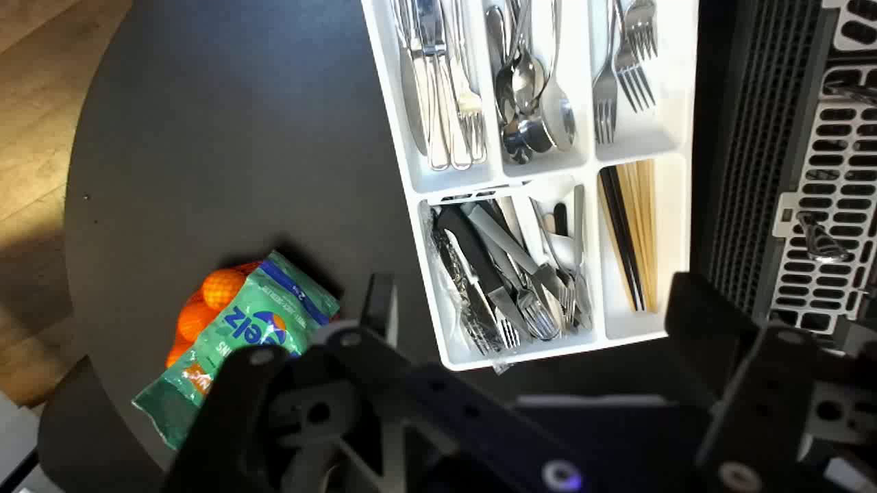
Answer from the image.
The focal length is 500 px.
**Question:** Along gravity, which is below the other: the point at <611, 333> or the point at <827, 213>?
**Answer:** the point at <611, 333>

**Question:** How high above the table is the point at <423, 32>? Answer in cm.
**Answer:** ~1.7 cm

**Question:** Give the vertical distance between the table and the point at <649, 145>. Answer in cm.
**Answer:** ~2.5 cm

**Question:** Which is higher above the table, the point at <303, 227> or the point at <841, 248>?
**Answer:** the point at <841, 248>

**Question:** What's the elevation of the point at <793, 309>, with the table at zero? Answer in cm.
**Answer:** ~13.6 cm

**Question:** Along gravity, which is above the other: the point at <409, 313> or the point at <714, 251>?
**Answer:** the point at <714, 251>

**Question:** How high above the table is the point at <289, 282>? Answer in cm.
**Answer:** ~4.6 cm

